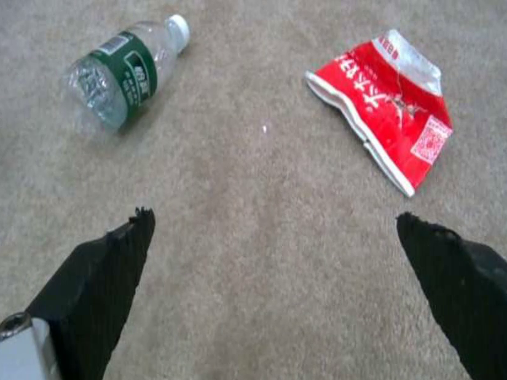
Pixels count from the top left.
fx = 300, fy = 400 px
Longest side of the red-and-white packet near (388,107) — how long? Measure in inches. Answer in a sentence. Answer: The estimate for the length of the red-and-white packet near (388,107) is 5.8 in.
